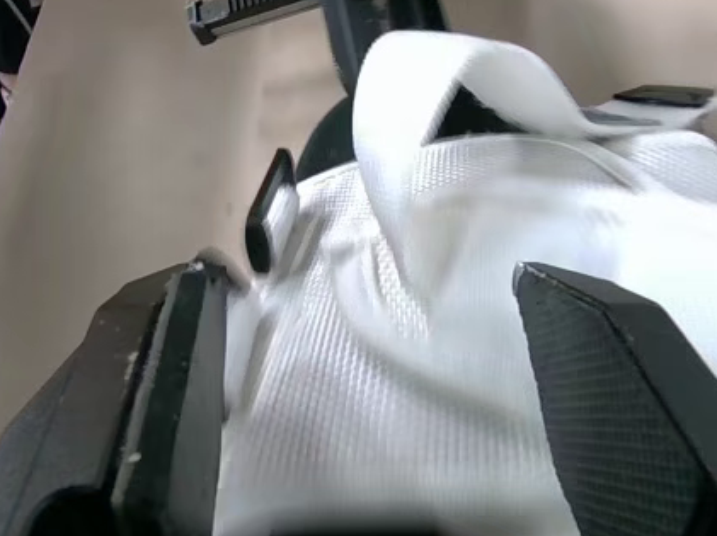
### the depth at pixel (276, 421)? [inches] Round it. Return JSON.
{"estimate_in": 4}

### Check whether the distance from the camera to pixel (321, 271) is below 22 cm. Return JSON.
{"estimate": true}

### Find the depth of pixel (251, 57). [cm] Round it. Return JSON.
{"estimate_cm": 25}

